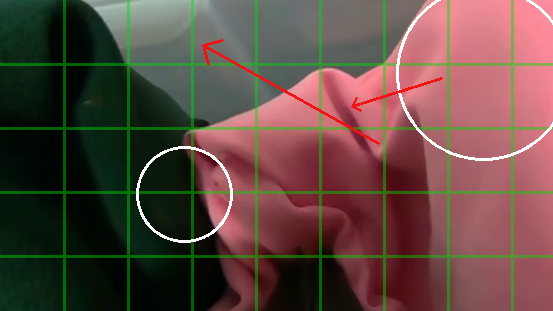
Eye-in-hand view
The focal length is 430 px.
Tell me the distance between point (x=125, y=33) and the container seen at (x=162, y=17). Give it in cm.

2.3 cm

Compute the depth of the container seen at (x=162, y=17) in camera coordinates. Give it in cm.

24.6 cm

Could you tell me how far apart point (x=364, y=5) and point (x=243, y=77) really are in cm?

7.2 cm

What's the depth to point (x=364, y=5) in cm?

21.5 cm

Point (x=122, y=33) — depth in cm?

24.9 cm

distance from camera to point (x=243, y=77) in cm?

22.1 cm

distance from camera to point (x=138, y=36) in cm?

24.6 cm

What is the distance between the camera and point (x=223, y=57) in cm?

22.8 cm

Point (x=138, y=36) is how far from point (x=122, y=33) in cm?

1.1 cm

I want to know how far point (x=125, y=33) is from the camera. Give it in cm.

24.9 cm

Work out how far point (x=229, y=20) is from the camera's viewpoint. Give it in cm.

23.4 cm

